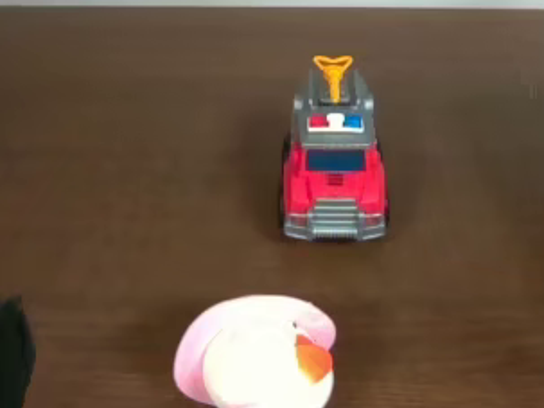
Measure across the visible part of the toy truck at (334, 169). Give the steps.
True size ≈ 10.8 cm
Edges: (334, 58), (334, 239)
Size in pixels = 239 - 58 = 181 px
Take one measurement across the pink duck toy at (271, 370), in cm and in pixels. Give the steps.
True size ≈ 6.7 cm
Edges: (175, 370), (331, 370)
Size in pixels = 331 - 175 = 156 px
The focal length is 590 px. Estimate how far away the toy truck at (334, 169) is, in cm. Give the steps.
Depth = focal length · true size / size in pixels = 590 · 10.8 / 181 = 35.2 cm
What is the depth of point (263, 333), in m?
0.236
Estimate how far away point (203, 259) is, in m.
0.332
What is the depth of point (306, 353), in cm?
23.4
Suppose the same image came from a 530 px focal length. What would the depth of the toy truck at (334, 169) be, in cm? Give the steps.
Depth = focal length · true size / size in pixels = 530 · 10.8 / 181 = 31.6 cm
